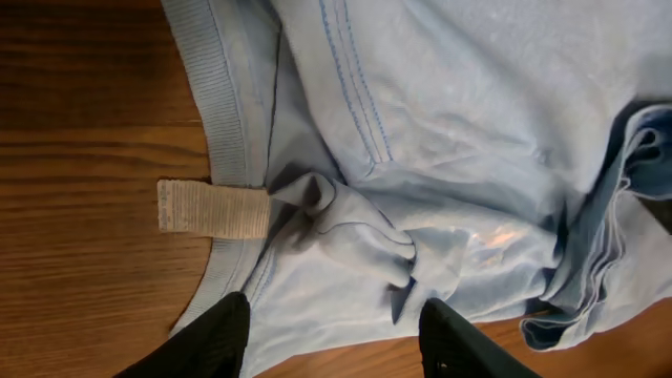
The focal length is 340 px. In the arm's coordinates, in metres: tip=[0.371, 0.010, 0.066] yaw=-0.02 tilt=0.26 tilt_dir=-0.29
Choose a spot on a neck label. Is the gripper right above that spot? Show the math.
Neck label: at (210, 208)
Going straight down, the gripper lands at: (298, 193)
Gap right in the picture ≈ -0.040 m
Gap up in the picture ≈ -0.009 m
Picture right, in the arm's axes = (cos(yaw), sin(yaw)) = (cos(-0.02), sin(-0.02)) = (1.000, -0.020)
Picture up, in the arm's axes = (-sin(yaw), cos(yaw)) = (0.020, 1.000)
Move = gap right * picture right + gap up * picture up = -0.040 * (1.000, -0.020) + (-0.009) * (0.020, 1.000) = (-0.040, -0.008) m
Goal = tip + move = (0.371, 0.010) + (-0.040, -0.008) = (0.331, 0.002) m
Distance to move = sqrt((-0.040)^2 + (-0.008)^2) = 0.041 m
Lined up (within 0.02 m)? 0.041 >= 0.02, so no
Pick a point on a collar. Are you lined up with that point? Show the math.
Collar: at (227, 105)
Going straight down, the gripper lands at: (298, 193)
Gap right in the picture ≈ -0.026 m
Gap up in the picture ≈ 0.038 m
Picture right, in the arm's axes = (cos(yaw), sin(yaw)) = (cos(-0.02), sin(-0.02)) = (1.000, -0.020)
Picture up, in the arm's axes = (-sin(yaw), cos(yaw)) = (0.020, 1.000)
Move = gap right * picture right + gap up * picture up = -0.026 * (1.000, -0.020) + 0.038 * (0.020, 1.000) = (-0.025, 0.039) m
Goal = tip + move = (0.371, 0.010) + (-0.025, 0.039) = (0.346, 0.049) m
Distance to move = sqrt((-0.025)^2 + 0.039^2) = 0.046 m
Lined up (within 0.02 m)? 0.046 >= 0.02, so no
